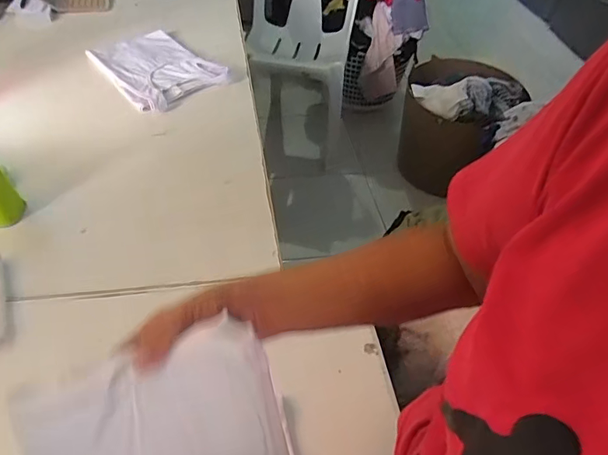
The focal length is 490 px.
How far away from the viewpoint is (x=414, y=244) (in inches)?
16.08

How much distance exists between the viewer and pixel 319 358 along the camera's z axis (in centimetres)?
59.3

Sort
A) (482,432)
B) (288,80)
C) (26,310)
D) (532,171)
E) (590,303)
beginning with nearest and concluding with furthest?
(590,303) < (482,432) < (532,171) < (26,310) < (288,80)

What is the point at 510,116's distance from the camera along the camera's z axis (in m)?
1.28

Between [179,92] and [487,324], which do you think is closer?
[487,324]

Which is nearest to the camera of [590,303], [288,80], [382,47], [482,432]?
[590,303]

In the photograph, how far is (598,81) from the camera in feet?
0.81

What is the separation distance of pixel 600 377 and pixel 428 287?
0.635 feet

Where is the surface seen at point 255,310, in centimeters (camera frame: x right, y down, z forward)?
(-3.9, 6.5, 38.6)

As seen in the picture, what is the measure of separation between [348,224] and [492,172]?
1467 millimetres

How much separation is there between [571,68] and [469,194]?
2506 mm

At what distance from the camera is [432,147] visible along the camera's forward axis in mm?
1841

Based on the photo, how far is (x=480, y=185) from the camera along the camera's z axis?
1.132 ft

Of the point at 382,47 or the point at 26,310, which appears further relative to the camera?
the point at 382,47

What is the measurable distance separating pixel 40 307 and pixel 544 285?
59.6cm

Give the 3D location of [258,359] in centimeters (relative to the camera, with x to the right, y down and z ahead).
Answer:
(-3.2, 9.2, 34.0)

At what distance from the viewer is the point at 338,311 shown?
0.40 meters

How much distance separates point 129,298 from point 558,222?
1.778 ft

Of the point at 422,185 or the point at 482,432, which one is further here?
the point at 422,185

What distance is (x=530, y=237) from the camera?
0.874 ft

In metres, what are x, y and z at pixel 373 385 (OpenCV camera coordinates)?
(0.082, 0.187, 0.585)

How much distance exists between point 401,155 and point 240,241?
1074 mm

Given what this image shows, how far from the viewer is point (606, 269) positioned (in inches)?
8.97
